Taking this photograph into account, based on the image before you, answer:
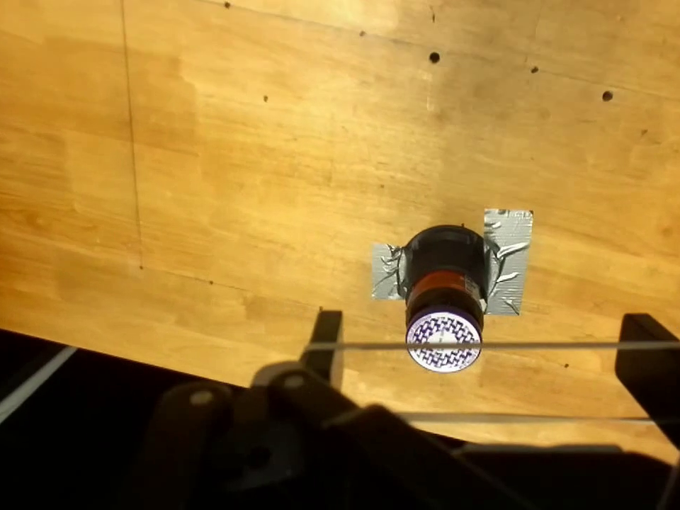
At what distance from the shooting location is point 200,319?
25.94 inches

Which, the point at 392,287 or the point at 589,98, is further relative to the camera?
the point at 392,287

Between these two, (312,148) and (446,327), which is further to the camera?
(312,148)

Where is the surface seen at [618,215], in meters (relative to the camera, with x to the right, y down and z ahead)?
(0.276, -0.039, 0.496)

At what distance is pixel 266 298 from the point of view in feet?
2.054

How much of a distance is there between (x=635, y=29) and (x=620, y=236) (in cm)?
19.5

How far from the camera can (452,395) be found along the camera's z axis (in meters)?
0.635

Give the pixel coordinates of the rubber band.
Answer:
(551, 346)

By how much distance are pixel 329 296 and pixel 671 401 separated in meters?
0.492

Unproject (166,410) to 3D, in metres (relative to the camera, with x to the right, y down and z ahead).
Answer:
(-0.033, 0.030, 0.103)

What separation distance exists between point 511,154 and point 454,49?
0.112 metres

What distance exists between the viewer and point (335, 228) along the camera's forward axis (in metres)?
0.566

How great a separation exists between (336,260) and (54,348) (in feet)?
2.431

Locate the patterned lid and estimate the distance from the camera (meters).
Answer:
(443, 361), 0.449 meters

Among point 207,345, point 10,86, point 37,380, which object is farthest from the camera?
point 37,380

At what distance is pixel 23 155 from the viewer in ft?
2.009

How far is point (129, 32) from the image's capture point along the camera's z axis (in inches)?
20.63

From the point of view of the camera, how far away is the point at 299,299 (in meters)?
0.616

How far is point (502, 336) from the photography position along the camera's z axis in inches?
23.00
